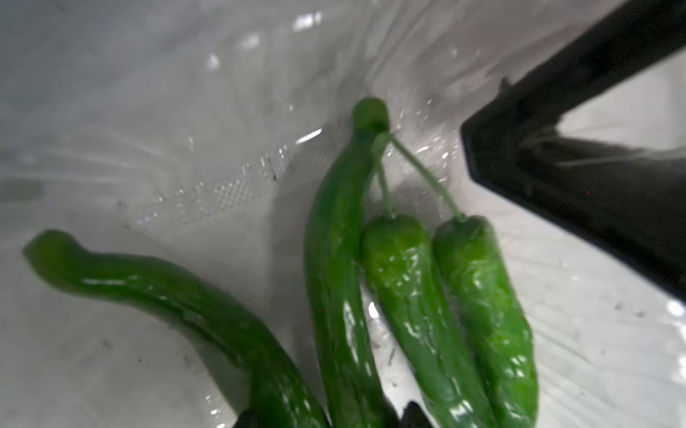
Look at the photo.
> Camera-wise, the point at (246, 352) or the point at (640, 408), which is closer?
the point at (246, 352)
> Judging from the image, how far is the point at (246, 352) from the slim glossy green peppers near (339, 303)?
2.9 centimetres
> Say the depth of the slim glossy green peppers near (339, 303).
8.6 centimetres
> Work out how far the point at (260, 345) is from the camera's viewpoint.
8.9 centimetres
